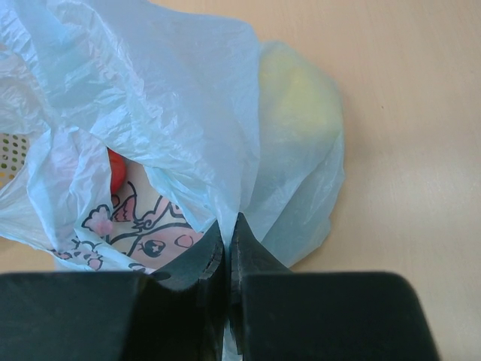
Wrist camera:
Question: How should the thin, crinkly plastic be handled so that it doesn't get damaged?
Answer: Gently, without tearing it

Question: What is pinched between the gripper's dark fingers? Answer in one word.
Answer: Bag

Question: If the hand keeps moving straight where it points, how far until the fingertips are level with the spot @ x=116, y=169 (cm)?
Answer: 13.3

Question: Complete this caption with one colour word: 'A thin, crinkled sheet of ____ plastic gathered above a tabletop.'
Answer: Blue

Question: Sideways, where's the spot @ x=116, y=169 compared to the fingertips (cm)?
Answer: left by 12.8

